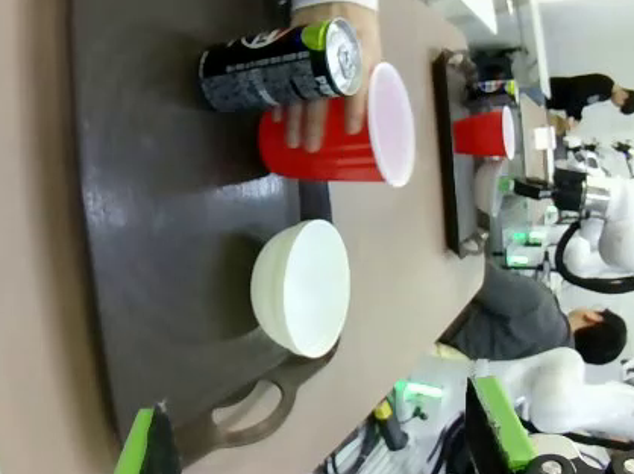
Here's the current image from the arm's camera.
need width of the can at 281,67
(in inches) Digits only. 2.1
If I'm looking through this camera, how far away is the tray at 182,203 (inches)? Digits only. 15.8
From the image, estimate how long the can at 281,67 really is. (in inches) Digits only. 4.7
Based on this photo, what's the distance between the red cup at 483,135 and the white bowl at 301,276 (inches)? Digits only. 22.2
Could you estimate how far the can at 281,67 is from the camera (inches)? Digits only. 14.2
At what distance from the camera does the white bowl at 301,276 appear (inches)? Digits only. 16.6
